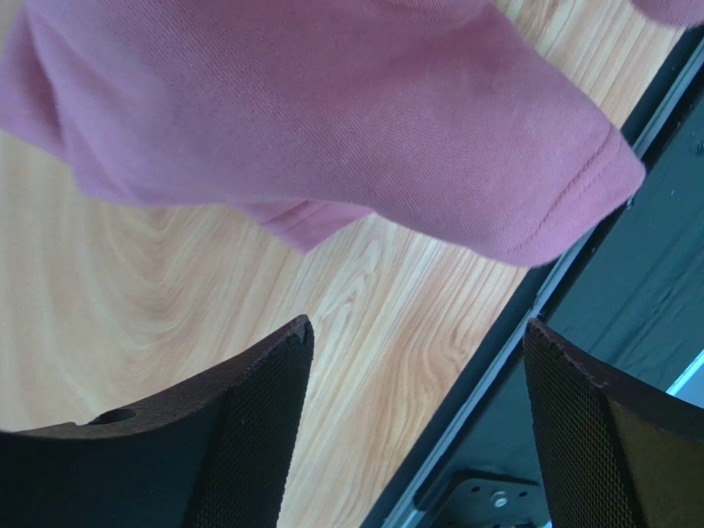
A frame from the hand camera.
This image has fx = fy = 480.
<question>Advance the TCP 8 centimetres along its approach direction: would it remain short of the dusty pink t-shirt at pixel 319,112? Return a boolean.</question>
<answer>False</answer>
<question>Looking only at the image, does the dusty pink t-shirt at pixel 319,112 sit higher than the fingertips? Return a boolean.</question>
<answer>True</answer>
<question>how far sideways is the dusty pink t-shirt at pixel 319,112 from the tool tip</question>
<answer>2.8 centimetres to the left</answer>
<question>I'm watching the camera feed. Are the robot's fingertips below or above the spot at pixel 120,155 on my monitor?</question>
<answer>Below</answer>
